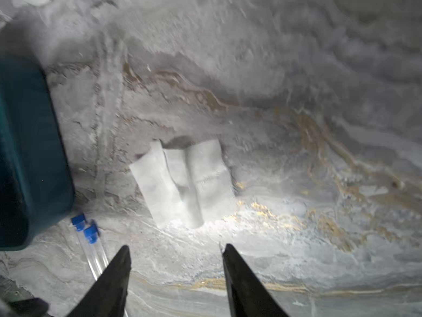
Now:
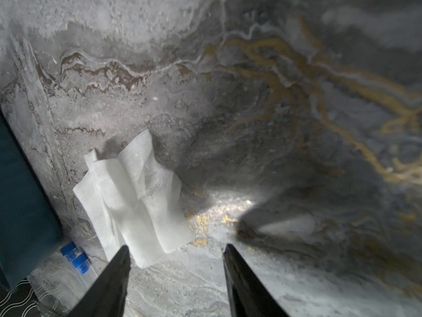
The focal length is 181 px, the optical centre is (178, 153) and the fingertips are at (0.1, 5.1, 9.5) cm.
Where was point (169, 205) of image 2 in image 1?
[217, 190]
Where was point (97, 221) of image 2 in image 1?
[149, 193]
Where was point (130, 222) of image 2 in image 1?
[188, 196]
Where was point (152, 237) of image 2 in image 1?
[199, 211]
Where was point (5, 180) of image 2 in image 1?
[43, 142]
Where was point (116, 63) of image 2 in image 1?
[209, 93]
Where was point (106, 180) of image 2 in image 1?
[178, 163]
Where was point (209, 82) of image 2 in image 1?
[270, 126]
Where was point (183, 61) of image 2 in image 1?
[258, 109]
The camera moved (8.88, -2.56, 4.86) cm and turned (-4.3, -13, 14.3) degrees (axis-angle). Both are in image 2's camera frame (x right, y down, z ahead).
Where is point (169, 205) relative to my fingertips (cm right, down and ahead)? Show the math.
Same point in image 1: (217, 190)
Lens distortion: small
With the camera's turn undone = (217, 190) rotated by (4.3, 13, -14.3) degrees = (269, 162)
Shift in x = 269 - 169 = 100 px
Pixels from centre = 269 - 178 = 91 px
Depth = (focal length * move right - pixels from centre * move ahead) / shift = (181 * 8.88 - 91 * 4.86) / 100 = (1607.28 - 442.26) / 100 = 1165.02 / 100 = 11.7 cm
Right of the camera ≈ -0.6 cm
Down from the camera ≈ 3.2 cm
From the fingertips = (right, down, depth) - fingertips = (-0.6, 3.2, 11.7) - (0.1, 5.1, 9.5) = (-0.7, -1.9, 2.2) cm
Would closing now pinch that exact spot? no
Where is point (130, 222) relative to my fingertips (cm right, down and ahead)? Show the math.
Same point in image 1: (188, 196)
Lens distortion: small
With the camera's turn undone = (188, 196) rotated by (4.3, 13, -14.3) degrees = (239, 174)
Shift in x = 239 - 130 = 109 px
Pixels from centre = 239 - 178 = 61 px
Depth = (focal length * move right - pixels from centre * move ahead) / shift = (181 * 8.88 - 61 * 4.86) / 109 = (1607.28 - 296.46) / 109 = 1310.82 / 109 = 12.0 cm
Right of the camera ≈ -3.2 cm
Down from the camera ≈ 4.3 cm
From the fingertips = (right, down, depth) - fingertips = (-3.2, 4.3, 12.0) - (0.1, 5.1, 9.5) = (-3.3, -0.8, 2.5) cm
Would closing now pinch that exact spot? no
